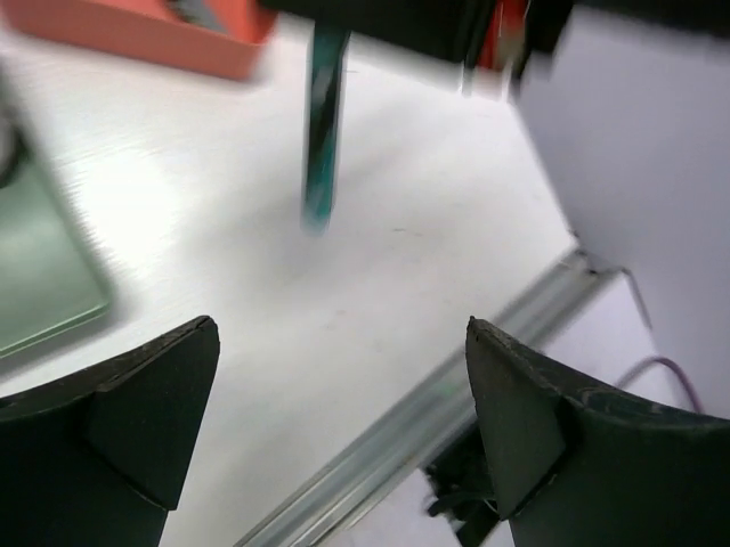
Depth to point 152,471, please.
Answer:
about 10.3 centimetres
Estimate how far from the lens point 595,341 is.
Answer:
about 56.8 centimetres
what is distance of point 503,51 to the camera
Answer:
about 12.4 centimetres
